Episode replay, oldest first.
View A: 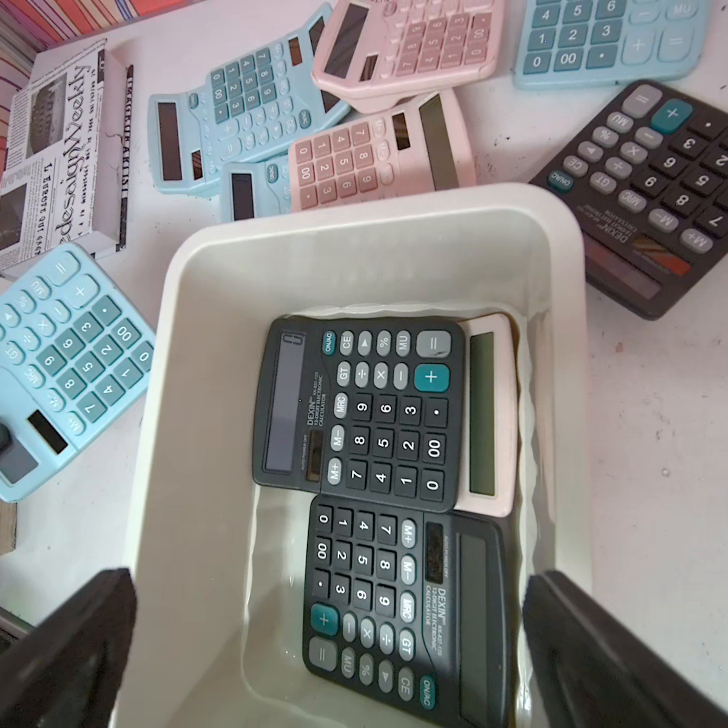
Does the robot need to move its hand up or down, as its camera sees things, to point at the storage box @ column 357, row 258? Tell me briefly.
The gripper should go up.
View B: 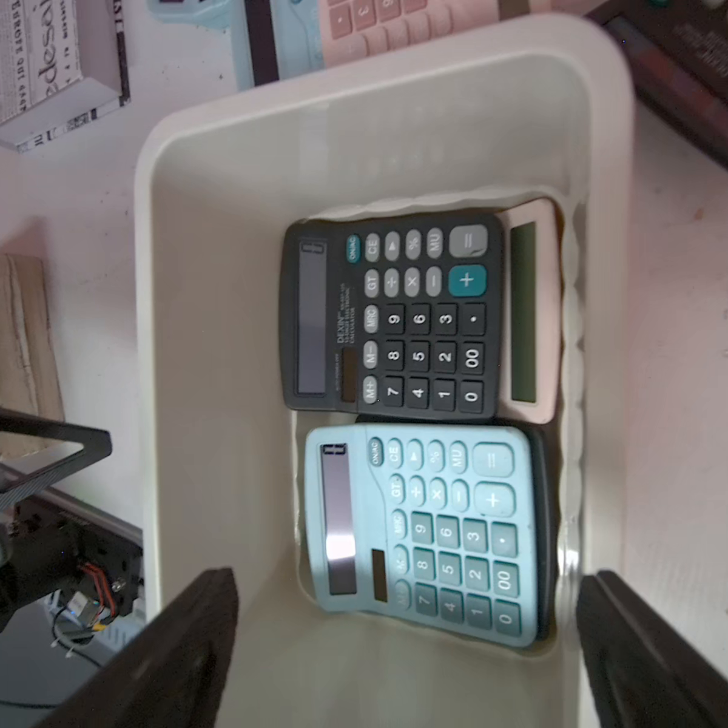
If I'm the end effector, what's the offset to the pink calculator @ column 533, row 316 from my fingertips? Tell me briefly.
I'd say 2.7 inches to the right, 0.2 inches up and 6.5 inches forward.
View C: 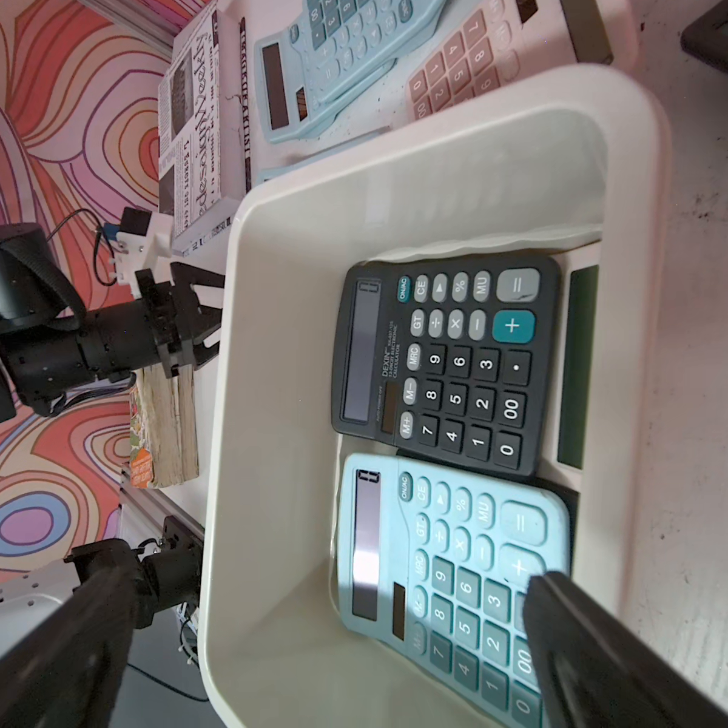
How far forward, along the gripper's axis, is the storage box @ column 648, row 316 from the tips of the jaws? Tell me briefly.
It's 1.6 inches.
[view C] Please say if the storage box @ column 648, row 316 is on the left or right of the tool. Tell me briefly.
The answer is right.
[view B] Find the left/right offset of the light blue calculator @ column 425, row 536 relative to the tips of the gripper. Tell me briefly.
My estimate is 0.2 inches to the right.
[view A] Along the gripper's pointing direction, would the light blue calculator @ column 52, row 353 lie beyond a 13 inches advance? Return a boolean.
False
